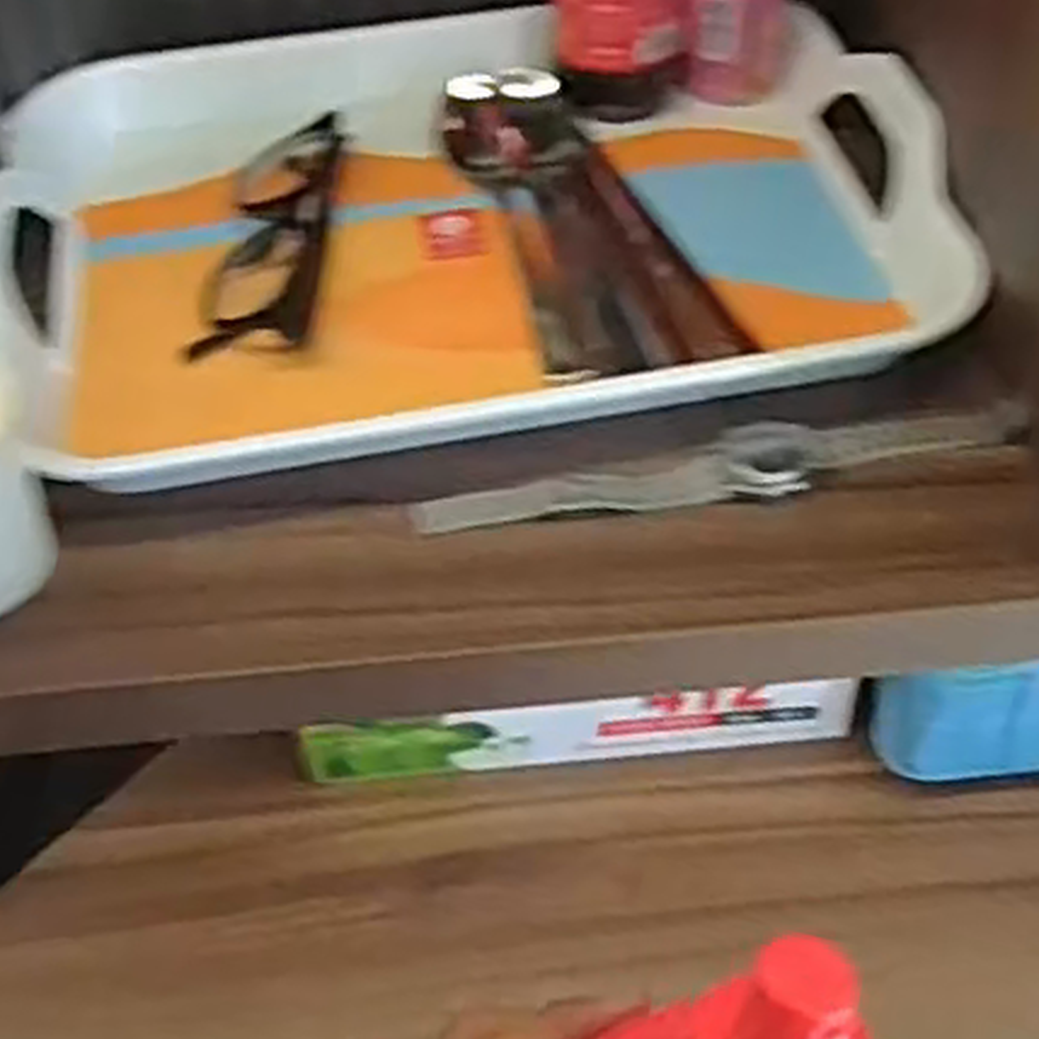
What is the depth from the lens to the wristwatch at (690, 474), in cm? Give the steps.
Edge pixels: (410, 524), (1027, 420)
Actual size across the line of sight ≈ 21.6 cm
Size in pixels = sqrt((1027 - 410)^2 + (524 - 420)^2) = 626 px
Focal length ≈ 1370 px
Distance = focal length * actual size / size in pixels = 1370 * 21.6 / 626 = 47.3 cm
